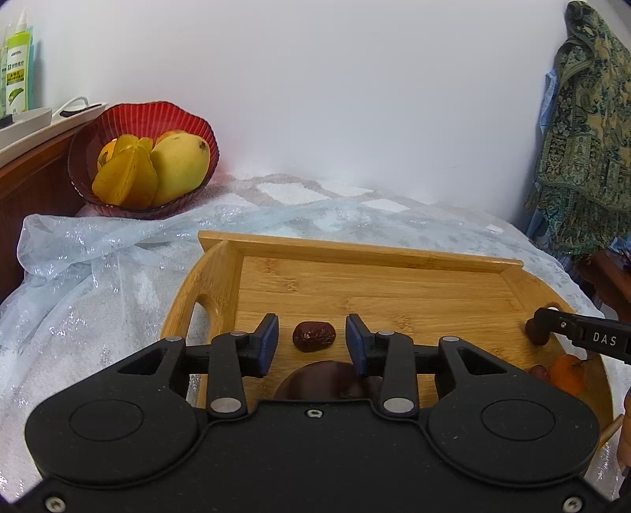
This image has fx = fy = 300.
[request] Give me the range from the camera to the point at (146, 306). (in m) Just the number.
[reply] 0.202
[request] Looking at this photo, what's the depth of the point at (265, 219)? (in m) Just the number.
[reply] 0.330
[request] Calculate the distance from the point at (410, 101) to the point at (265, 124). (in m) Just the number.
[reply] 0.274
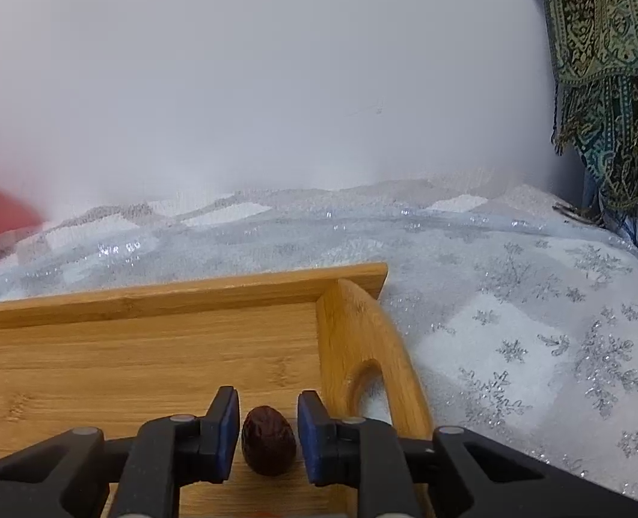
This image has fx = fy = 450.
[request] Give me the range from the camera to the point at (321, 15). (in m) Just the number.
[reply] 0.461
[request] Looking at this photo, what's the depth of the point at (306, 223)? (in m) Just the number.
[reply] 0.394
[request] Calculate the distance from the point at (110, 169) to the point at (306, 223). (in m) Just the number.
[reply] 0.301
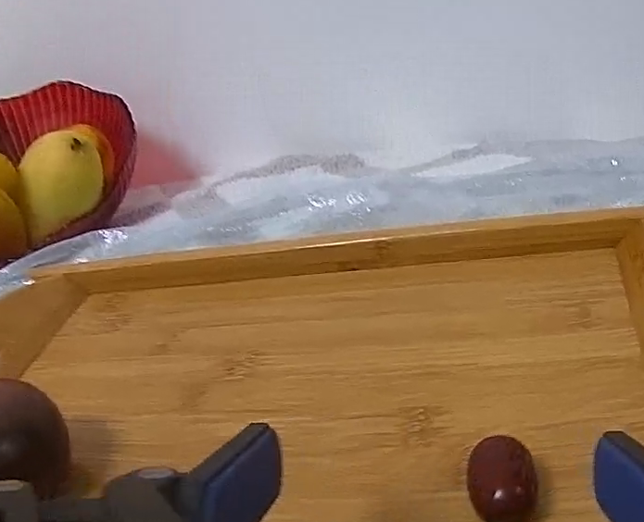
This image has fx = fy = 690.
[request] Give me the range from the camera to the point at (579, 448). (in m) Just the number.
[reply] 0.209
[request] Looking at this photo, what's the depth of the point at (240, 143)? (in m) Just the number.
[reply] 0.685
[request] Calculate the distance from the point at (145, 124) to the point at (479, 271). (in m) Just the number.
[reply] 0.478
